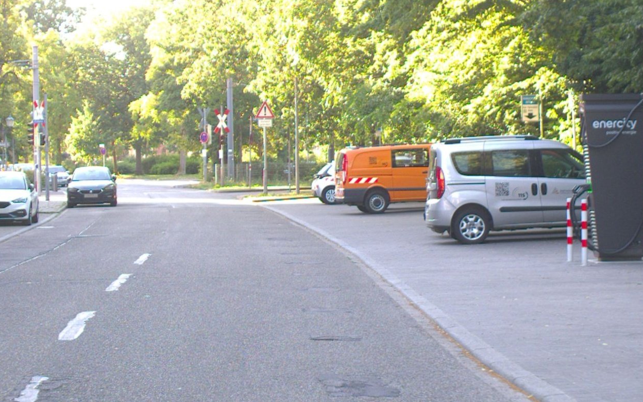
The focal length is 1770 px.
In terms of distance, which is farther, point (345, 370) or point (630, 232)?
point (630, 232)

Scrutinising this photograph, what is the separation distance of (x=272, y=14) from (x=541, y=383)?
6017 centimetres

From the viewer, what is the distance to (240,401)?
38.4 ft

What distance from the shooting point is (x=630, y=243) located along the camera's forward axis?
24.9m

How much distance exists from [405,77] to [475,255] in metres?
27.9

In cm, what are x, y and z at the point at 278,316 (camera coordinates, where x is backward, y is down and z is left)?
(-1804, 117, 44)

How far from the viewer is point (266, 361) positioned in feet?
46.4

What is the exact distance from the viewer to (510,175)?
3154cm

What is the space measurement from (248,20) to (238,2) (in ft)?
8.37

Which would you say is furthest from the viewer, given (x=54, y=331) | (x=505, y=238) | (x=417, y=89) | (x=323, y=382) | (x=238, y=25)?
(x=238, y=25)

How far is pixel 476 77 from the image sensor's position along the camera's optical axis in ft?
160

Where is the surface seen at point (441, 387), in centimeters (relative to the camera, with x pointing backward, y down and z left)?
(-1271, 133, -86)

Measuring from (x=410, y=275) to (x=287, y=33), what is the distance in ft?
150

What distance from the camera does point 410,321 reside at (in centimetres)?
1790

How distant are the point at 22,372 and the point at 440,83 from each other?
41807 mm

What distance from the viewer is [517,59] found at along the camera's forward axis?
4565cm

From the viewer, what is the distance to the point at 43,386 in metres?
12.4

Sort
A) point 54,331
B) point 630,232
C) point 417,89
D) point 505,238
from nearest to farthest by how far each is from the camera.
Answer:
point 54,331
point 630,232
point 505,238
point 417,89

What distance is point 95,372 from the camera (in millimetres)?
13299

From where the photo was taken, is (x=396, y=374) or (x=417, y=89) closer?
(x=396, y=374)

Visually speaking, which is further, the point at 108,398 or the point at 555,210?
the point at 555,210

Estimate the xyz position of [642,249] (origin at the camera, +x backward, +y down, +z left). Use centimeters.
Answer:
(-2485, 67, -449)

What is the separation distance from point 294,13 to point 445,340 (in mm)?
50860
